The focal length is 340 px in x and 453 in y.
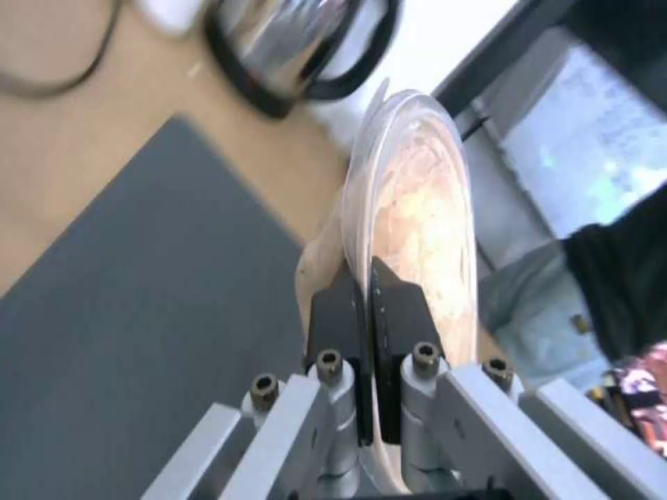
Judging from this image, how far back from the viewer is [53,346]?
0.23m

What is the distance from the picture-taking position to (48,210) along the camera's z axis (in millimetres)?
263

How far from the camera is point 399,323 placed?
0.10 m

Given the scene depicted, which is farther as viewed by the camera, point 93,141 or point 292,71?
point 292,71

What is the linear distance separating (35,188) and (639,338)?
1.35 meters

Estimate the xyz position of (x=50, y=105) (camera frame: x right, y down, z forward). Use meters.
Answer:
(-0.249, -0.100, 0.299)

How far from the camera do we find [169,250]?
12.77 inches

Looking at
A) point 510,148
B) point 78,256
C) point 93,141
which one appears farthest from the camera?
point 510,148

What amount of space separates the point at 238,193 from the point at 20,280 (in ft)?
0.75

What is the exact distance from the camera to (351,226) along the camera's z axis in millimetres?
133

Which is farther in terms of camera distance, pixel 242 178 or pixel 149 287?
pixel 242 178

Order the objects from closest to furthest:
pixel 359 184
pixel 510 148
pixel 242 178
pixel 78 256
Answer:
pixel 359 184, pixel 78 256, pixel 242 178, pixel 510 148

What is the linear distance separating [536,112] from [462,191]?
8.694 ft

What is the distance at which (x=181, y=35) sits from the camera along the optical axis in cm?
47.1

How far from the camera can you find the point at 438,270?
0.20 metres

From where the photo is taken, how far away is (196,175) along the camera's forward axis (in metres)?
0.39

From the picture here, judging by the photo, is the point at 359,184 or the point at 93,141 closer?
the point at 359,184

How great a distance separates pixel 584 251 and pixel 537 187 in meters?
1.73

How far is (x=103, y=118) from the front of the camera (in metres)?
0.33

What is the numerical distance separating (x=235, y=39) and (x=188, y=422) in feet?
1.09

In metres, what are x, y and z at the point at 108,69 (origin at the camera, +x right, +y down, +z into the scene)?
(-0.239, -0.149, 0.360)

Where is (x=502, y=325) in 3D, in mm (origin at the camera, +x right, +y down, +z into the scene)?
(591, 181, 1184)

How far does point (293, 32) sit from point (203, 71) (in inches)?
5.55
